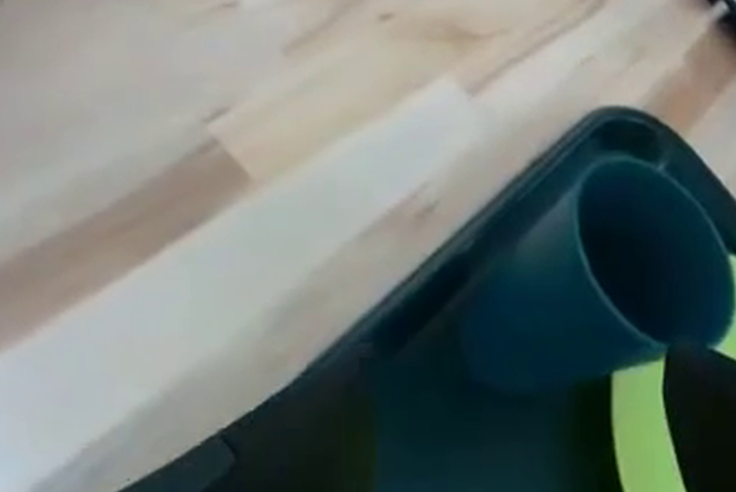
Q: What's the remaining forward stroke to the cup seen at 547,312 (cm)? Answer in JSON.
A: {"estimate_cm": 15.0}
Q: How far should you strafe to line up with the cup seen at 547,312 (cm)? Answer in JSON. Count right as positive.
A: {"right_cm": 2.5}
